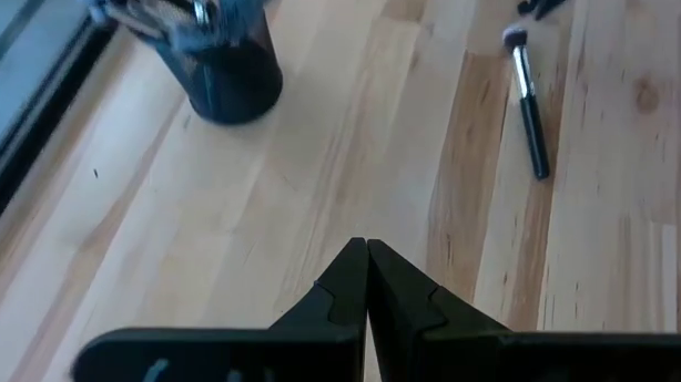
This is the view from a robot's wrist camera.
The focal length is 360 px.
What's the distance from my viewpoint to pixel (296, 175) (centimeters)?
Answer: Maybe 28.1 cm.
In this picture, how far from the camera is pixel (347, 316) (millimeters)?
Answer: Somewhere near 61 mm.
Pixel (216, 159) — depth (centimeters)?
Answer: Looks like 28.8 cm.
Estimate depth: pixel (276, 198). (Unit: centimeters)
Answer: It's about 27.5 cm away.
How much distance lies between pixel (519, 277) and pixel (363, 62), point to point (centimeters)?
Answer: Roughly 21.4 cm in a straight line.
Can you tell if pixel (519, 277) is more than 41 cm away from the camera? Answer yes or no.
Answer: No
